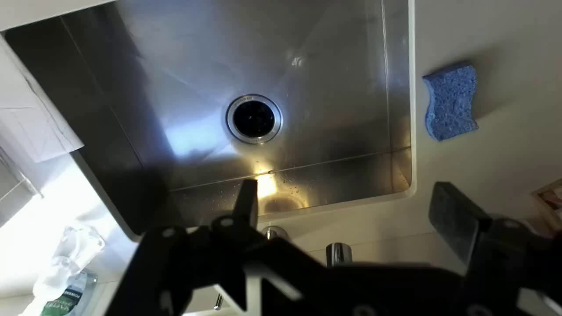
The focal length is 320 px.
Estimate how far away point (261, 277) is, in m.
0.091
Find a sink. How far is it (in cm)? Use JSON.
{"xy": [333, 96], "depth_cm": 66.8}
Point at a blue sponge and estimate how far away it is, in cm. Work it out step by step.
Pixel: (452, 103)
Edges: (448, 65), (453, 137)
Apparent span = √((453 − 448)² + (137 − 65)²) = 72 px
Physical span ≈ 11.1 cm
Depth = focal length × physical span ÷ apparent span = 320 × 11.1 ÷ 72 = 49.3 cm
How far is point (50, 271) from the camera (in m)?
0.542
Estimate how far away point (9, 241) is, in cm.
65.6
